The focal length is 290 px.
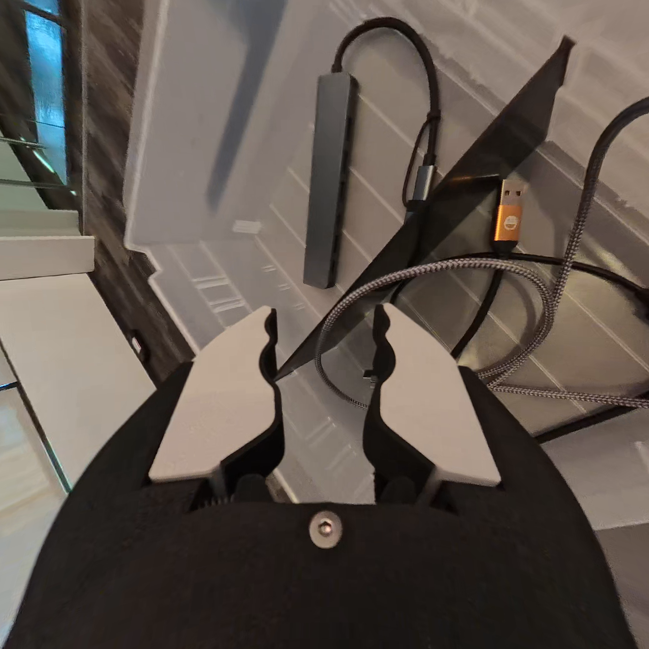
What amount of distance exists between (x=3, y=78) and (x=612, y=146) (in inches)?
200.31

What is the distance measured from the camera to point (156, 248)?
21.9cm

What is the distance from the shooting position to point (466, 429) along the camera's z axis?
71mm

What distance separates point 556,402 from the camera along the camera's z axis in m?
0.162

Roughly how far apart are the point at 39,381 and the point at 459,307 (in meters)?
2.872

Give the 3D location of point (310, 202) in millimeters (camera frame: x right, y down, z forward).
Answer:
(-10, -91, 215)

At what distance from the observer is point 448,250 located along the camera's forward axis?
177 millimetres

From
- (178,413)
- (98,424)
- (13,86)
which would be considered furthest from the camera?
(13,86)

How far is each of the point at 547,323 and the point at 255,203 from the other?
24.1 cm

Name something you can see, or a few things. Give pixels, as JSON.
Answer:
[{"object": "clear plastic bin", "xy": [195, 133]}, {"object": "grey braided cable", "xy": [430, 269]}]

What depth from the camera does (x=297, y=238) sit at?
246mm

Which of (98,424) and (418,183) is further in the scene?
(98,424)

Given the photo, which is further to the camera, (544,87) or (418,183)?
(418,183)

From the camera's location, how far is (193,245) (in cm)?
23.7

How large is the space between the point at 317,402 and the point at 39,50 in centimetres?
352.7

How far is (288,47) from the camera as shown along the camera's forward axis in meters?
0.208

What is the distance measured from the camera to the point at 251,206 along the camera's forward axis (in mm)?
261

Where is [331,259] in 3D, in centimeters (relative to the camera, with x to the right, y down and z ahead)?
(0.6, -4.9, 21.6)
